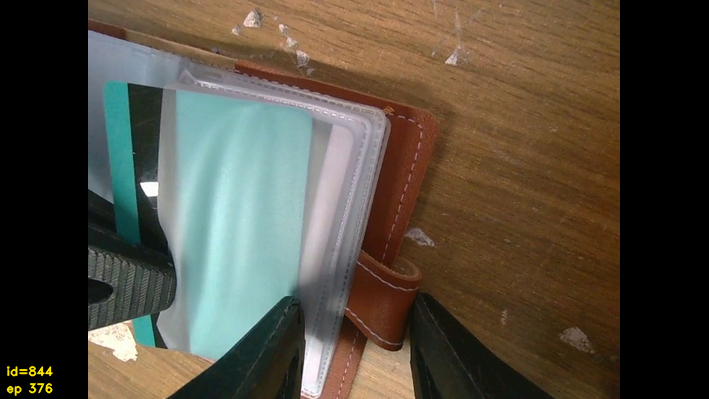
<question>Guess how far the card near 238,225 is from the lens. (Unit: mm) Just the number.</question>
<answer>89</answer>
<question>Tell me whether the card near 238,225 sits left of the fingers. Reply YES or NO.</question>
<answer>YES</answer>
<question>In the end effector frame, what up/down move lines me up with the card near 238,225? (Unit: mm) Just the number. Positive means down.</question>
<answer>-26</answer>
